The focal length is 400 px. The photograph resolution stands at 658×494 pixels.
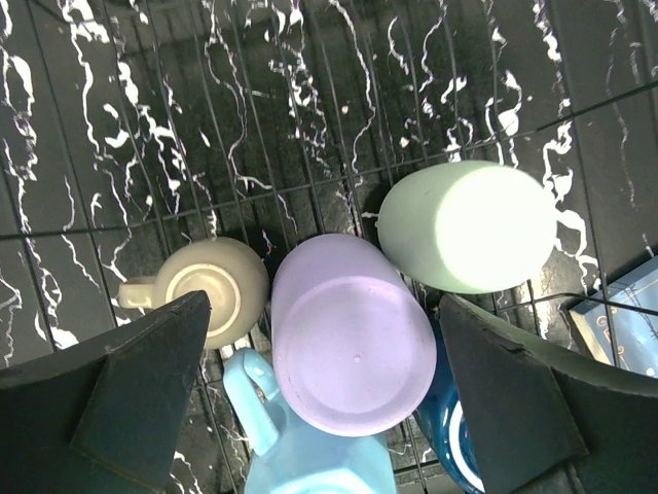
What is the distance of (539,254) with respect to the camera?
0.167 metres

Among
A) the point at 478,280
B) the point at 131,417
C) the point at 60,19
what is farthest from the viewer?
the point at 60,19

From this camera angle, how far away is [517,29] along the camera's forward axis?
289 millimetres

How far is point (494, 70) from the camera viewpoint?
0.289 m

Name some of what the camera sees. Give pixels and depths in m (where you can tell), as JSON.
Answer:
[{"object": "beige mug", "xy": [211, 289]}, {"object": "lavender tumbler", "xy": [350, 333], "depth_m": 0.147}]

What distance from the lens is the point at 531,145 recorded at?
29.5cm

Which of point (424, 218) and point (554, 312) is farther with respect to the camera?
point (554, 312)

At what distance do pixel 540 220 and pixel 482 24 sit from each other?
0.196 m

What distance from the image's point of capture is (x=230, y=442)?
302 millimetres

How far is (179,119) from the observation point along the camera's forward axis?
11.19 inches

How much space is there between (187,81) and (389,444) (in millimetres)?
306

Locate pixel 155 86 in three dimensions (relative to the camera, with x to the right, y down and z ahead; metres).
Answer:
(-0.124, -0.116, 0.282)

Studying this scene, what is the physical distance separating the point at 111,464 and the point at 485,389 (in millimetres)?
92

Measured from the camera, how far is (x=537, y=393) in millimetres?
83

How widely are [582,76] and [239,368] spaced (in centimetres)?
31.4

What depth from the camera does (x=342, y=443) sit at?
18.2cm

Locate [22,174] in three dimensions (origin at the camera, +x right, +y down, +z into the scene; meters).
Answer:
(-0.220, -0.054, 0.282)
